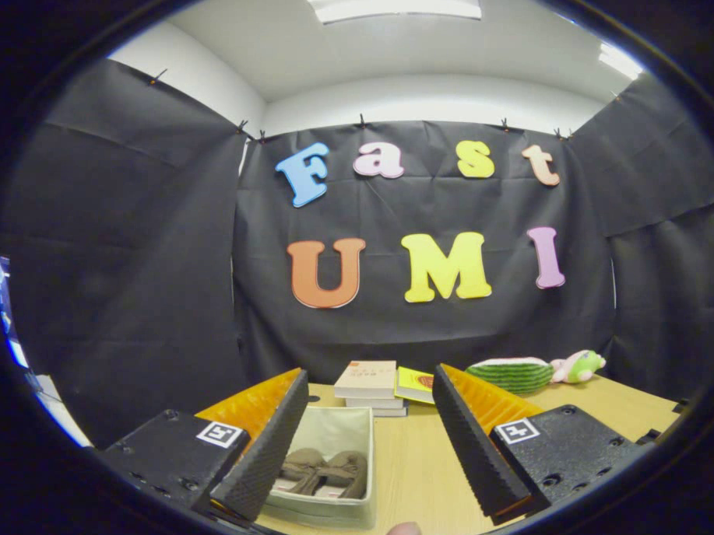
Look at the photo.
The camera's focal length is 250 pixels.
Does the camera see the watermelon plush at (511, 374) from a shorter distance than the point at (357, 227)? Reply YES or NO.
YES
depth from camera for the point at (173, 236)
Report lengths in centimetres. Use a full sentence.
As far as I can tell, the point at (173, 236) is 82.9 cm from the camera.
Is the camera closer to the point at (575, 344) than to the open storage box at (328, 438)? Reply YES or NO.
NO
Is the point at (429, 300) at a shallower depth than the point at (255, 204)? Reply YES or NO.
YES
